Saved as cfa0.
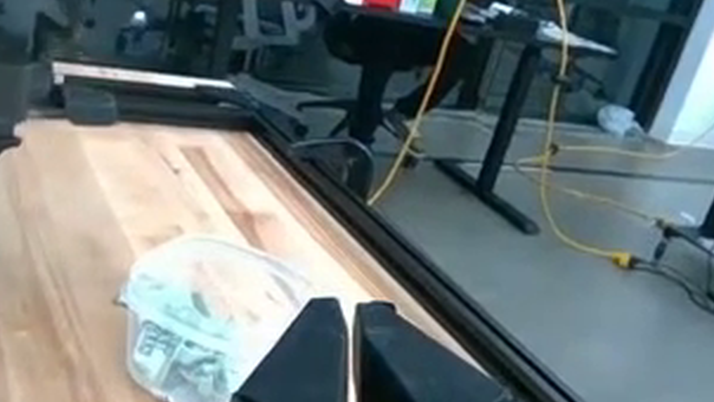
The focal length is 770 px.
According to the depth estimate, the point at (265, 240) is 22.5 in from the camera.
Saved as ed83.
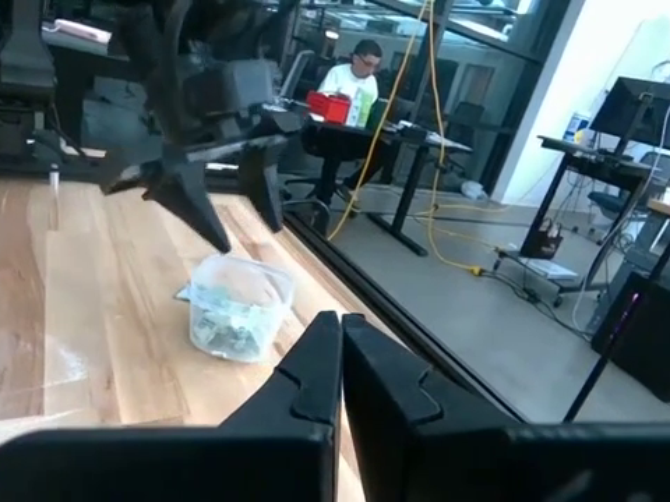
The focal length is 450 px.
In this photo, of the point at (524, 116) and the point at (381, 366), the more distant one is the point at (524, 116).
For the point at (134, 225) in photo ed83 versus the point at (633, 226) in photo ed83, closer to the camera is the point at (134, 225) in photo ed83.
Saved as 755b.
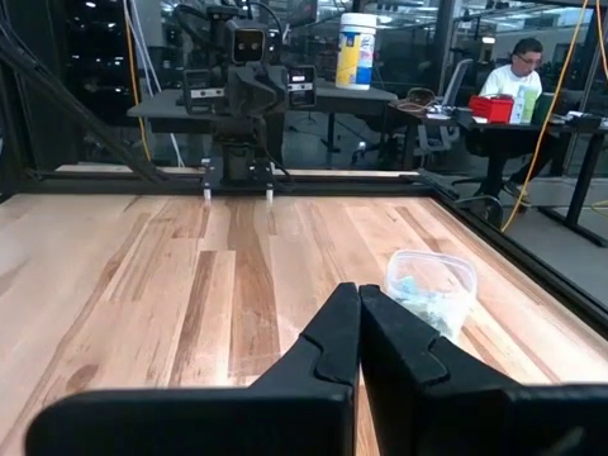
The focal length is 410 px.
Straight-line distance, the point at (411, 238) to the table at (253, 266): 9.6 in.
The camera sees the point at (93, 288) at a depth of 17.4 in.
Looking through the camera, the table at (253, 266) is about 19.8 in away.
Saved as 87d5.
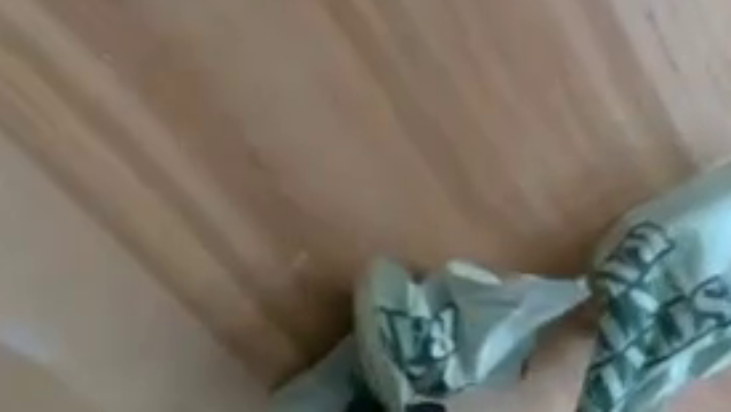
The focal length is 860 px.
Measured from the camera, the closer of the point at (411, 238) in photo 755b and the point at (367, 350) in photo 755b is the point at (367, 350) in photo 755b.
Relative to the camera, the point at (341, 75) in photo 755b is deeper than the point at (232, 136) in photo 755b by 22.6 in.
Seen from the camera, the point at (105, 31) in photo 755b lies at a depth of 121.0 in.
